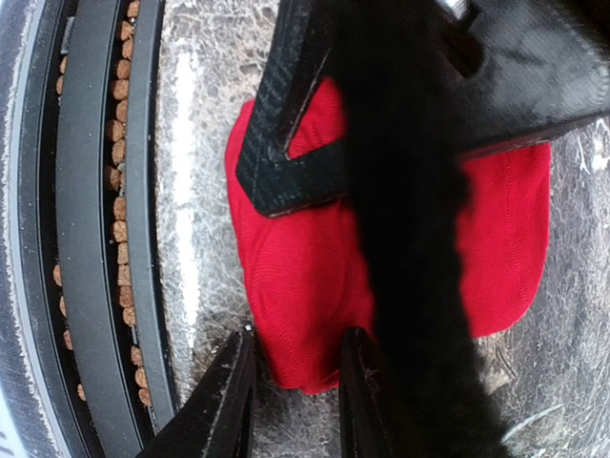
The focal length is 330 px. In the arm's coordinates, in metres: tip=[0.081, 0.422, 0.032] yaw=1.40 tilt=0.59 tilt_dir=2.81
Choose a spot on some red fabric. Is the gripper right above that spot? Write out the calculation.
Red fabric: pixel (303, 264)
Spot straight below the gripper: (297, 339)
Gap right in the image ≈ 0.001 m
Gap up in the image ≈ 0.022 m
Image right, in the arm's axes = (cos(yaw), sin(yaw)) = (cos(1.40), sin(1.40)) = (0.170, 0.985)
Image up, in the arm's axes = (-sin(yaw), cos(yaw)) = (-0.985, 0.170)
Move = gap right · image right + gap up · image up = 0.001 · (0.170, 0.985) + 0.022 · (-0.985, 0.170) = (-0.021, 0.005) m
Goal = tip + move = (0.081, 0.422) + (-0.021, 0.005) = (0.060, 0.427) m
Length of the move = √((-0.021)² + 0.005²) = 0.022 m
Lined up (within 0.02 m)? 0.022 ≥ 0.02, so no
